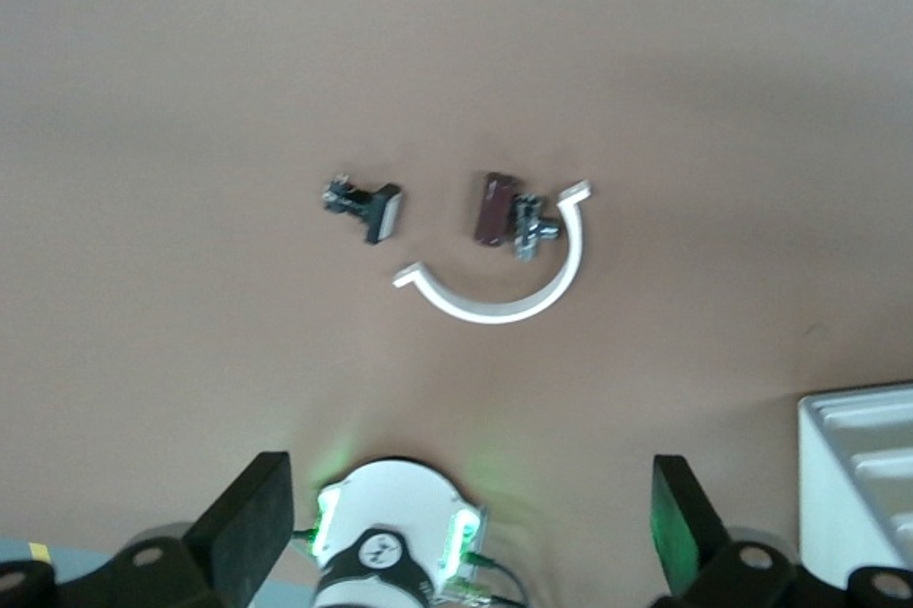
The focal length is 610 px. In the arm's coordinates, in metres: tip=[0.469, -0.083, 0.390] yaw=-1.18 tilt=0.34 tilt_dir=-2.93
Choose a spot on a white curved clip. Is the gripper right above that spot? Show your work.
White curved clip: at (468, 310)
Going straight down, the gripper lands at: (524, 142)
Gap right in the picture ≈ -0.056 m
Gap up in the picture ≈ -0.161 m
Picture right, in the arm's axes = (cos(yaw), sin(yaw)) = (cos(-1.18), sin(-1.18)) = (0.381, -0.925)
Picture up, in the arm's axes = (-sin(yaw), cos(yaw)) = (0.925, 0.381)
Move = gap right × picture right + gap up × picture up = -0.056 × (0.381, -0.925) + (-0.161) × (0.925, 0.381) = (-0.170, -0.010) m
Target = tip + move = (0.469, -0.083) + (-0.170, -0.010) = (0.299, -0.093) m
Distance to move = √((-0.170)² + (-0.010)²) = 0.170 m
Lined up (within 0.02 m)? 0.170 ≥ 0.02, so no
